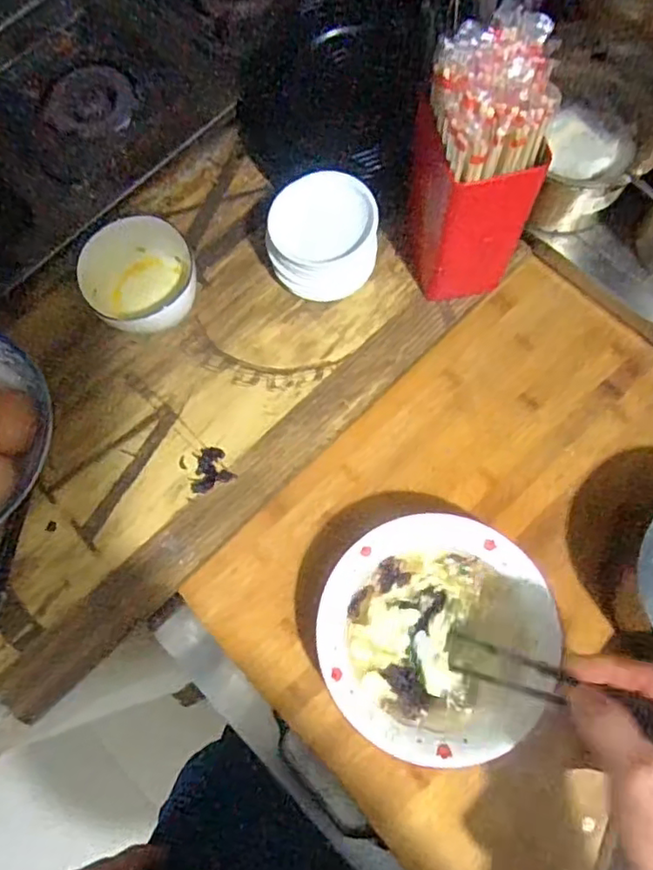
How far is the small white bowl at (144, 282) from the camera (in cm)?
57.3
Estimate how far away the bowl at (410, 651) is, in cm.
48.7
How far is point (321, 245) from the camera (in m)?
0.523
